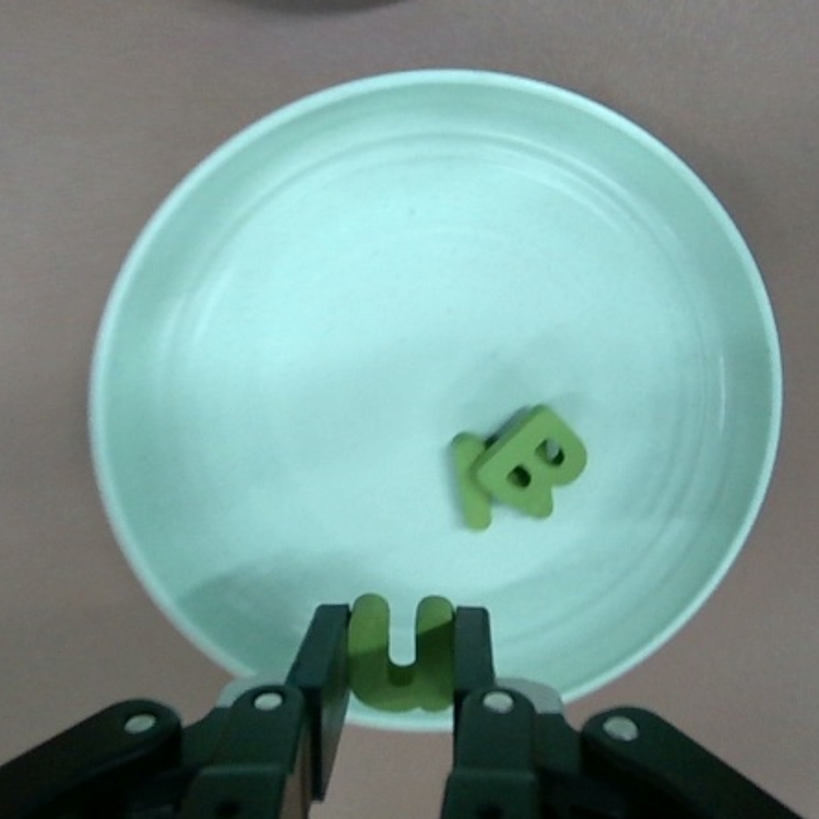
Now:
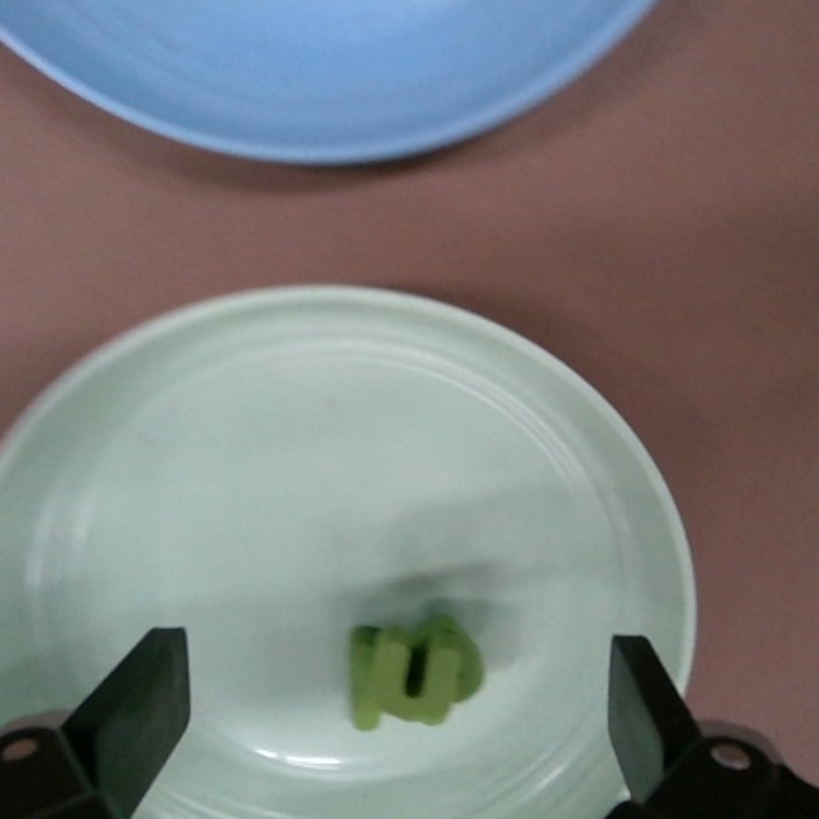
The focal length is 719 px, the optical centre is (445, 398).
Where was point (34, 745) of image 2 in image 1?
on the gripper
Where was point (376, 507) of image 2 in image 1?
[464, 312]
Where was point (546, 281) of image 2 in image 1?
[601, 70]
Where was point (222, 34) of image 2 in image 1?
out of view
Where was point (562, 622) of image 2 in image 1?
[652, 407]
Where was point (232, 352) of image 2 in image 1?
[316, 169]
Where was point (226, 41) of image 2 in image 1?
out of view
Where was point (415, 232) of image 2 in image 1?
[473, 34]
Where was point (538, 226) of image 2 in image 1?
[589, 14]
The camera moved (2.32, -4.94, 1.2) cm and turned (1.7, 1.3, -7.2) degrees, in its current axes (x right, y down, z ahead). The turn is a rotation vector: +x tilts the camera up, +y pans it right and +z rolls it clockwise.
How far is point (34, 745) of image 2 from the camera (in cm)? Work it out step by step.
Same point in image 1: it moves with the camera, so can't triangulate
Depth by eye ≈ 10.4 cm
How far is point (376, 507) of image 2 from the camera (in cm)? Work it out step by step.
Same point in image 1: (464, 312)
Lens distortion: small
Corrected for the turn = (464, 312) rotated by (-1.7, -1.3, 7.2) degrees = (457, 336)
Disparity in y = 336 − 507 = -171 px
Pixels from centre = 336 − 398 = -62 px
Depth = (focal length × move down − pixels from centre × move ahead) / disparity = (719 × (-4.94) − (-62) × 1.2) / (-171) = (-3551.86 − (-74.4)) / (-171) = -3477.46 / (-171) = 20.3 cm
